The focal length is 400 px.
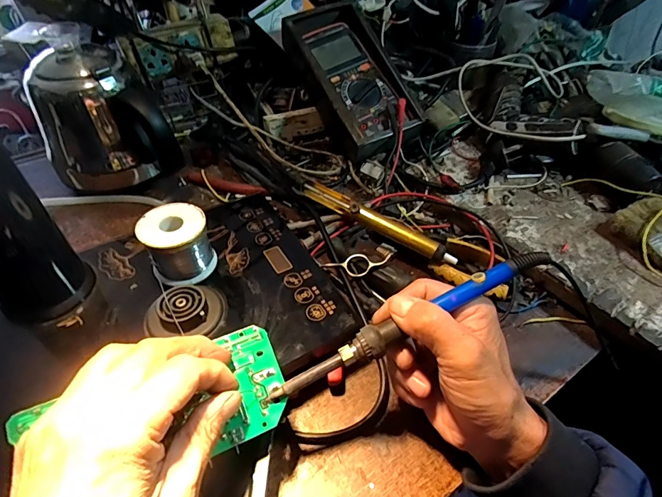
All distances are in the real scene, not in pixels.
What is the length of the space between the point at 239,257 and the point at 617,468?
0.32 meters

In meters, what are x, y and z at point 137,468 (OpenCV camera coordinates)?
(-0.085, 0.097, 0.183)

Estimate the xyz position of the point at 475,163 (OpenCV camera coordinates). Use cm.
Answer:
(19.1, -11.2, 51.6)

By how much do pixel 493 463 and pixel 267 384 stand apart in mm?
163

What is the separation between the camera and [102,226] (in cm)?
47.1

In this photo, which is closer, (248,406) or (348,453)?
(248,406)

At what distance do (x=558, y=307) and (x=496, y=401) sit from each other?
0.20 m

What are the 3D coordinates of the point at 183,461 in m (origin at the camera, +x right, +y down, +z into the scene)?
(-0.074, 0.109, 0.209)

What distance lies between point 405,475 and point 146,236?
0.27 m

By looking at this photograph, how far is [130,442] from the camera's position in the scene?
18.2 centimetres

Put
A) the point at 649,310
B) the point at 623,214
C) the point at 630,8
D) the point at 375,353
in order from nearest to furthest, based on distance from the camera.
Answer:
1. the point at 375,353
2. the point at 649,310
3. the point at 623,214
4. the point at 630,8

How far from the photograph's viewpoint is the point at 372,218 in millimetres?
420

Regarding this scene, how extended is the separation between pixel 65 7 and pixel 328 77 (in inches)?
11.26

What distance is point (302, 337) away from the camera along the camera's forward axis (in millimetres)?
313

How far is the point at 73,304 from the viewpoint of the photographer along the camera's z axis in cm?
34.0

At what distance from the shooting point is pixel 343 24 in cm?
55.5

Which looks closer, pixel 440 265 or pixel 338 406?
pixel 338 406

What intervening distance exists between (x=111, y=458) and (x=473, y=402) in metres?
0.19

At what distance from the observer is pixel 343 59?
1.750ft

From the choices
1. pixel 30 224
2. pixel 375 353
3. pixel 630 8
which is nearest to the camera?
pixel 375 353

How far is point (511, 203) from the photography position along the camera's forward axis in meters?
0.46

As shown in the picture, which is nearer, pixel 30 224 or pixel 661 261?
pixel 30 224

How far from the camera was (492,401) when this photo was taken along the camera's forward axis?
0.24m
